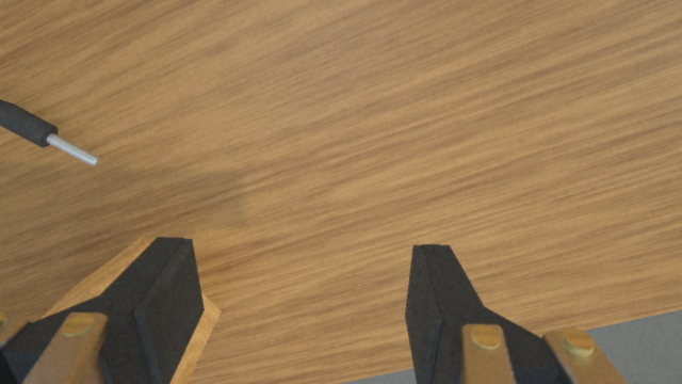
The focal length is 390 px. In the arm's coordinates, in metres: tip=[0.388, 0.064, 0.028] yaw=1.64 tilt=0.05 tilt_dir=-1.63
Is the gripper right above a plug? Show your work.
Plug: at (39, 131)
Where the gripper would land: (325, 189)
Gap right in the picture ~ -0.098 m
Gap up in the picture ~ 0.021 m
Picture right, in the arm's axes = (cos(yaw), sin(yaw)) = (cos(1.64), sin(1.64)) = (-0.069, 0.998)
Picture up, in the arm's axes = (-sin(yaw), cos(yaw)) = (-0.998, -0.069)
Move = gap right * picture right + gap up * picture up = -0.098 * (-0.069, 0.998) + 0.021 * (-0.998, -0.069) = (-0.014, -0.099) m
Goal = tip + move = (0.388, 0.064) + (-0.014, -0.099) = (0.374, -0.035) m
Distance to move = sqrt((-0.014)**2 + (-0.099)**2) = 0.100 m
Lined up (within 0.02 m)? 0.100 >= 0.02, so no
